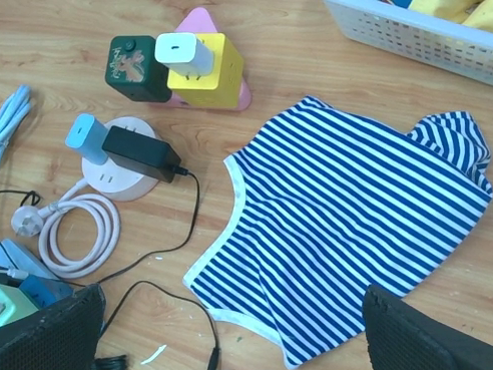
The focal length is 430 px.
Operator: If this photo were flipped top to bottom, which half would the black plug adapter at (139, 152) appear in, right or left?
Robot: left
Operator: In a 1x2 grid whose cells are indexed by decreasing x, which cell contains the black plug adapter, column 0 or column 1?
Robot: column 1
